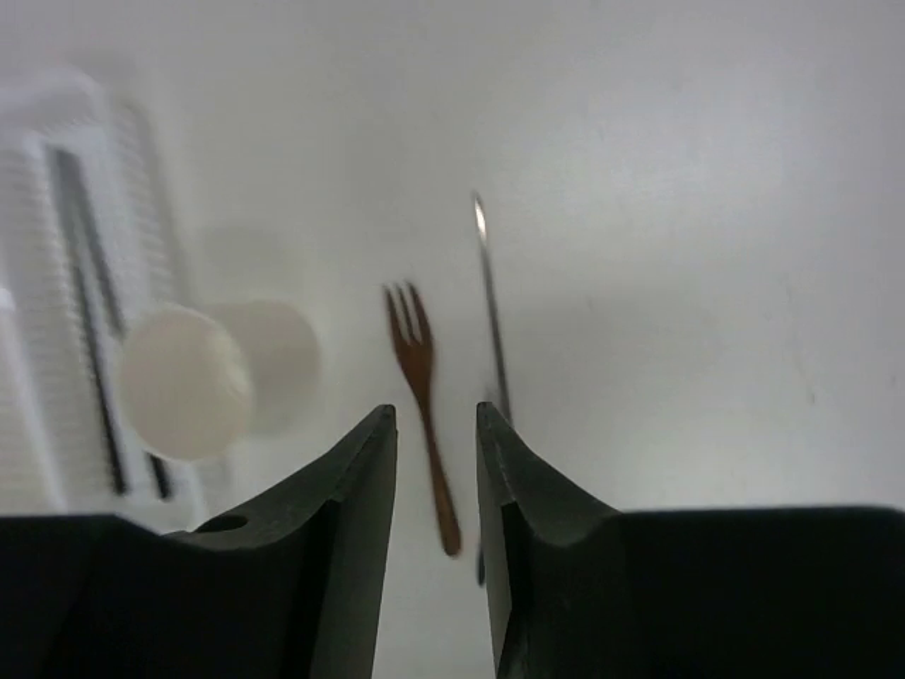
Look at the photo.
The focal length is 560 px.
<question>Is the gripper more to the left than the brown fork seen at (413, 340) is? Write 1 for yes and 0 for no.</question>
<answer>0</answer>
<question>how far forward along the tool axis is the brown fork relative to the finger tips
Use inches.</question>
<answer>Roughly 4.8 inches ahead of the tips.</answer>
